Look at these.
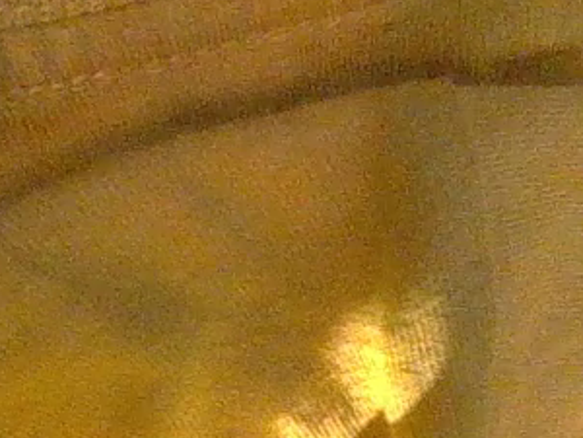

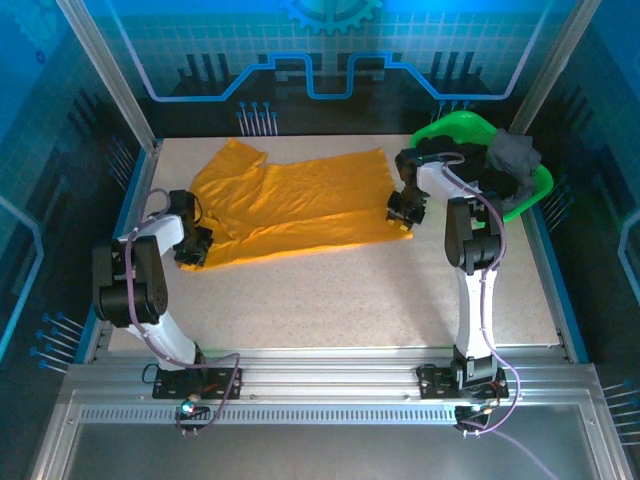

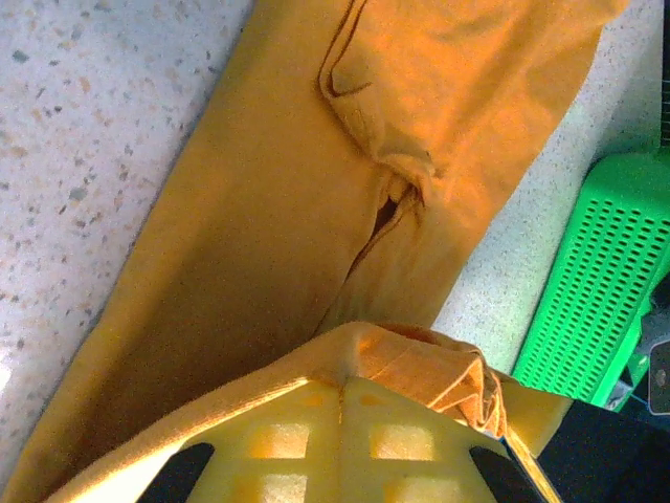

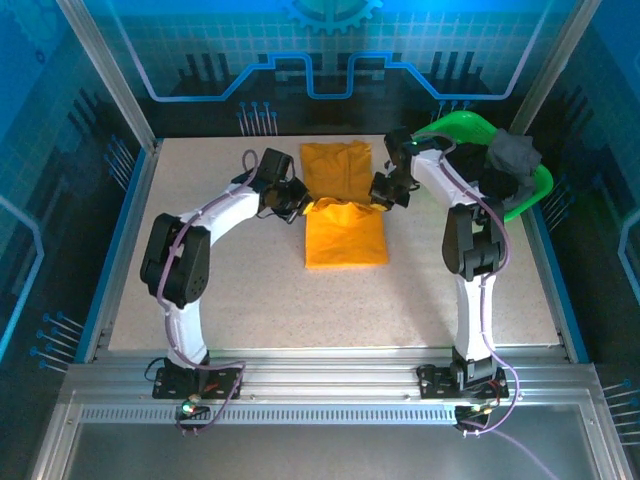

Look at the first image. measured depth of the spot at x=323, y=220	3.1 inches
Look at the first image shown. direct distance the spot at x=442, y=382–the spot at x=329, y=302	0.6 inches
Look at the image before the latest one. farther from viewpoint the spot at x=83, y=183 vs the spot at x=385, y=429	the spot at x=83, y=183
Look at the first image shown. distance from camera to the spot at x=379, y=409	3.4 inches
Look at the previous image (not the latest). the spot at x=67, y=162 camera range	4.7 inches
